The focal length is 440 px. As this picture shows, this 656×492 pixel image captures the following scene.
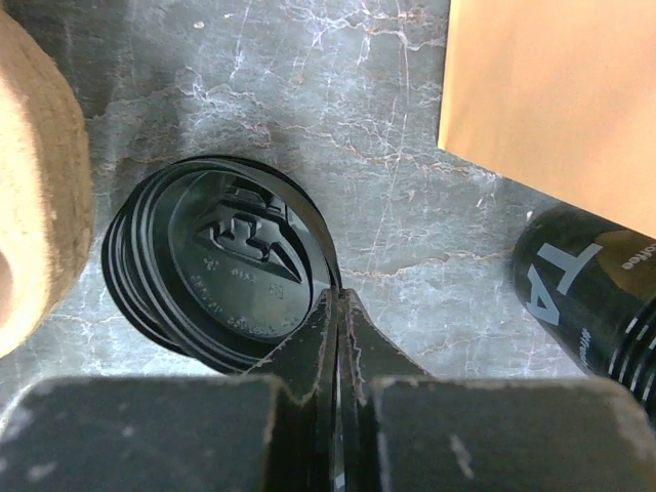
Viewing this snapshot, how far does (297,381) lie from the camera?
0.244 feet

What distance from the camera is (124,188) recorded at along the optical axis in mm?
194

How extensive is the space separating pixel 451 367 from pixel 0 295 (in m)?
0.231

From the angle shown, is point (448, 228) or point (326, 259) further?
point (448, 228)

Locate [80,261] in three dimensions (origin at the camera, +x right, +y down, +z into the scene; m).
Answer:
(-0.080, 0.005, 0.145)

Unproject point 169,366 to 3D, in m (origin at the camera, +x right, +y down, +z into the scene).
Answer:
(-0.082, 0.062, 0.232)

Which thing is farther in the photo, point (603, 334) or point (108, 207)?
point (108, 207)

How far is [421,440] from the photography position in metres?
0.031

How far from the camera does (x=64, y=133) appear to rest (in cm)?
13.3

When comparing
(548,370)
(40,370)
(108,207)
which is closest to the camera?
(108,207)

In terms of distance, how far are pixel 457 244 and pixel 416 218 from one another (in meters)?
0.030

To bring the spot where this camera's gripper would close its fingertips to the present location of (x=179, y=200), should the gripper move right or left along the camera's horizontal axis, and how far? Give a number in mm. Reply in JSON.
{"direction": "left", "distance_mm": 62}

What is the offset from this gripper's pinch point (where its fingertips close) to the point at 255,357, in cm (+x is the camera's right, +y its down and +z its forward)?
(-3.5, 3.1, 4.3)

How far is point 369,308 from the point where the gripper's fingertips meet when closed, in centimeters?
9.8

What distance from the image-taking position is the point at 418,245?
23.5 centimetres

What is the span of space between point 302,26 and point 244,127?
0.160 feet

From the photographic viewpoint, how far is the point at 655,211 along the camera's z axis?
0.325ft

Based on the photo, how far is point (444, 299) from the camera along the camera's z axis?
25.2cm

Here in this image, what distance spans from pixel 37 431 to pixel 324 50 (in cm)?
18.6

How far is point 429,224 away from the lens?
0.232 meters

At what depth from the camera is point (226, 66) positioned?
0.184 meters

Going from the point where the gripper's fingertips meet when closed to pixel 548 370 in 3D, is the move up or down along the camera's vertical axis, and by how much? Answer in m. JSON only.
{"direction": "down", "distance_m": 0.067}

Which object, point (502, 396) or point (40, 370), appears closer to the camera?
point (502, 396)

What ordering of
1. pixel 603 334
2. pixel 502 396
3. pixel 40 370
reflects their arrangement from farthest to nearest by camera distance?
1. pixel 40 370
2. pixel 603 334
3. pixel 502 396

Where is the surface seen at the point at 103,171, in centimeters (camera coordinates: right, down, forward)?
(-9.5, -3.1, 19.0)

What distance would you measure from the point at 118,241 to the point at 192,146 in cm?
5.0

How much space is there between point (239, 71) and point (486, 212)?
0.143m
